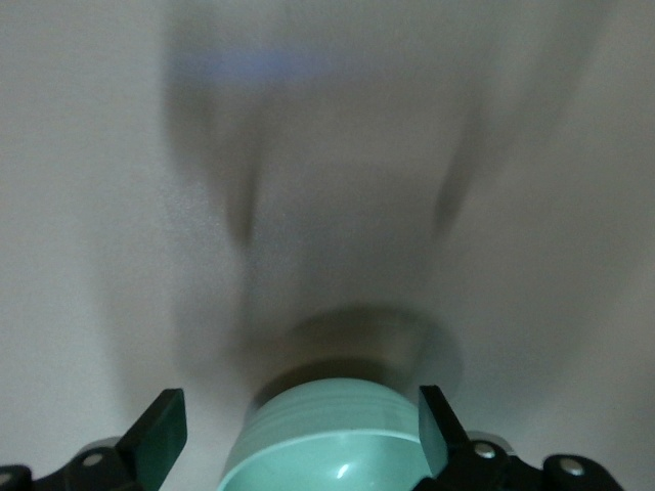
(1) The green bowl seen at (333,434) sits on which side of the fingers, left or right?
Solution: Right.
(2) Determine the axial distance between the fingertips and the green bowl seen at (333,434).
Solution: 0.014 meters.
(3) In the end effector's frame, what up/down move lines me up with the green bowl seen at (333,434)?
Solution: Down: 0.028 meters.
